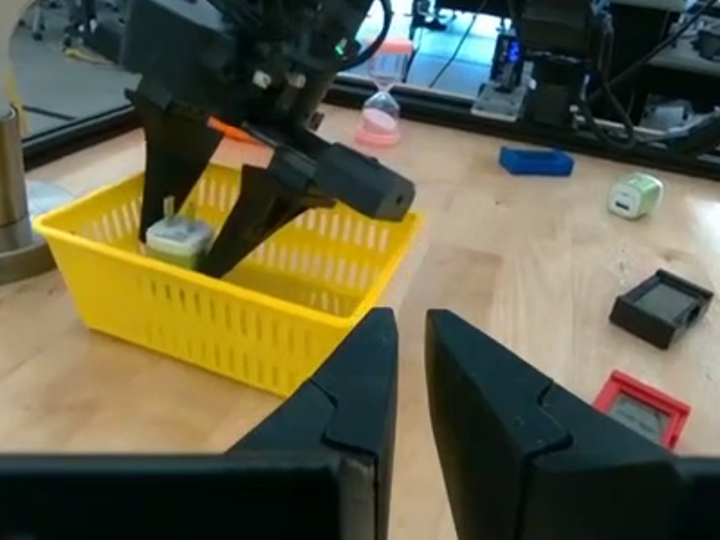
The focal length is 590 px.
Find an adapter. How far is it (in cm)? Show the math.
Position in the image: (174, 235)
Edges: (159, 221), (206, 251)
Size in pixels = sqrt((206 - 159)^2 + (251 - 221)^2) = 56 px
Physical size ≈ 2.9 cm
Distance from the camera = focal length * physical size / size in pixels = 590 * 2.9 / 56 = 30.6 cm
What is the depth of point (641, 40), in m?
0.909
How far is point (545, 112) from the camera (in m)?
0.643
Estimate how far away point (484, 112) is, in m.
0.653
